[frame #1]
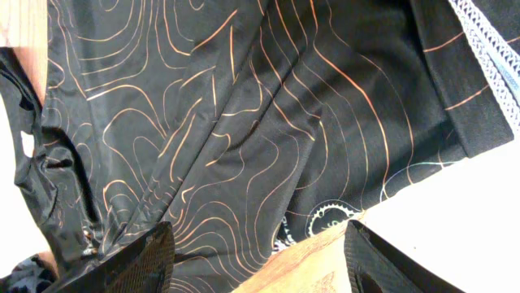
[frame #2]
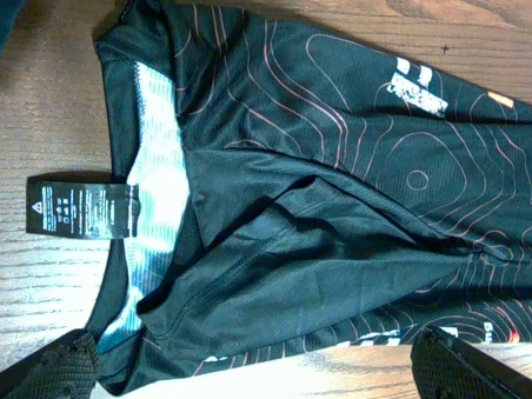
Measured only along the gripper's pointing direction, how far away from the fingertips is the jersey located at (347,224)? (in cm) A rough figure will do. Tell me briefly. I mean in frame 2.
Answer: Around 15 centimetres to go.
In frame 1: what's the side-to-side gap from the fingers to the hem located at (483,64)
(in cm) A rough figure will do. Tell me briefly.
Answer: 8 centimetres right, roughly.
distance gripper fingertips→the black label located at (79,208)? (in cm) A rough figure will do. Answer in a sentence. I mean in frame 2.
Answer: The gap is 14 centimetres.
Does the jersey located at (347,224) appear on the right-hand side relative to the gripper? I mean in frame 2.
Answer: yes
